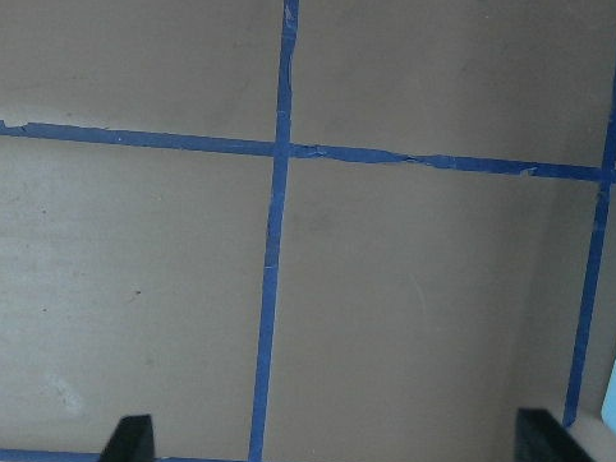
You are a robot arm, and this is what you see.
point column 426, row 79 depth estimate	416 millimetres.
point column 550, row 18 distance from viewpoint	416 millimetres.
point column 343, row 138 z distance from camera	418 millimetres.
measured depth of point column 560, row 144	431 millimetres.
